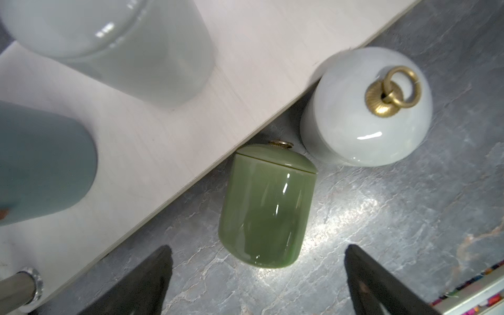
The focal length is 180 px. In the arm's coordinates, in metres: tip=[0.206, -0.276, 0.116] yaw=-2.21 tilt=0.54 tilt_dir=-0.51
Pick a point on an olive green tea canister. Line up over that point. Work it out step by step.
Olive green tea canister: at (264, 213)
Going straight down, the gripper lands at: (257, 239)
Gap right in the image ≈ 0.005 m
Gap up in the image ≈ 0.015 m
Image right, in the arm's axes = (cos(yaw), sin(yaw)) = (cos(-2.21), sin(-2.21)) = (-0.597, -0.803)
Image up, in the arm's axes = (-sin(yaw), cos(yaw)) = (0.803, -0.597)
Move = gap right * image right + gap up * image up = 0.005 * (-0.597, -0.803) + 0.015 * (0.803, -0.597) = (0.009, -0.013) m
Target = tip + move = (0.206, -0.276) + (0.009, -0.013) = (0.215, -0.289) m
Length of the move = sqrt(0.009^2 + (-0.013)^2) = 0.016 m
Lined up before the move (within 0.02 m)? 0.016 < 0.02, so yes
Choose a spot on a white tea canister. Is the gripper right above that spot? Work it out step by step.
White tea canister: at (366, 117)
Going straight down, the gripper lands at: (257, 239)
Gap right in the image ≈ 0.067 m
Gap up in the image ≈ 0.072 m
Image right, in the arm's axes = (cos(yaw), sin(yaw)) = (cos(-2.21), sin(-2.21)) = (-0.597, -0.803)
Image up, in the arm's axes = (-sin(yaw), cos(yaw)) = (0.803, -0.597)
Move = gap right * image right + gap up * image up = 0.067 * (-0.597, -0.803) + 0.072 * (0.803, -0.597) = (0.018, -0.097) m
Target = tip + move = (0.206, -0.276) + (0.018, -0.097) = (0.224, -0.373) m
Length of the move = sqrt(0.018^2 + (-0.097)^2) = 0.099 m
Lined up (within 0.02 m)? 0.099 >= 0.02, so no
